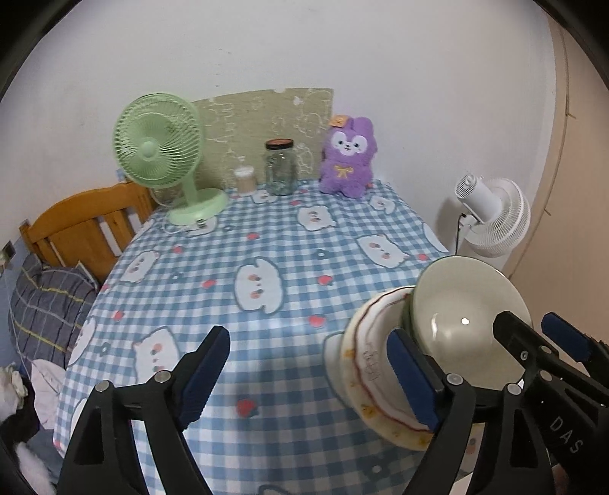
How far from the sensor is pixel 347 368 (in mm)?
207

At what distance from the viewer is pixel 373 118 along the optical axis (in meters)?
0.55

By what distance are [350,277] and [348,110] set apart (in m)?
0.47

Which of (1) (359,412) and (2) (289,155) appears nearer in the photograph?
(1) (359,412)

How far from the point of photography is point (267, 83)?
457 mm

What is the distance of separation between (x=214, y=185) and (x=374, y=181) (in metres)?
0.48

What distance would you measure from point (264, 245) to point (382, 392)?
0.33m

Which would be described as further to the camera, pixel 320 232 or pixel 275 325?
pixel 320 232

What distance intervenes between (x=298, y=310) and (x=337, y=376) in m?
0.11

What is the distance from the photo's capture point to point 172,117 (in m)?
0.31

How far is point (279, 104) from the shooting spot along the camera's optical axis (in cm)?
50.2

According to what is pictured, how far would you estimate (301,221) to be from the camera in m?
0.49

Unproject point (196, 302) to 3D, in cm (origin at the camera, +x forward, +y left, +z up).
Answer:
(32.5, 16.9, -5.6)

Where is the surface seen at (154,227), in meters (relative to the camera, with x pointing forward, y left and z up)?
(0.499, 0.388, 0.099)

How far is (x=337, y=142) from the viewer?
0.52m

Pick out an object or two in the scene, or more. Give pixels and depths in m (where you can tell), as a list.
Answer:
- glass jar (281, 168)
- white floor fan (490, 216): 0.556 m
- bowl (468, 304): 0.184 m
- small container (245, 180): 0.559 m
- purple plush (348, 156): 0.520 m
- green desk fan (160, 144): 0.330 m

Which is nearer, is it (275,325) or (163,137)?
(275,325)

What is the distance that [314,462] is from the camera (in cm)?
17.0
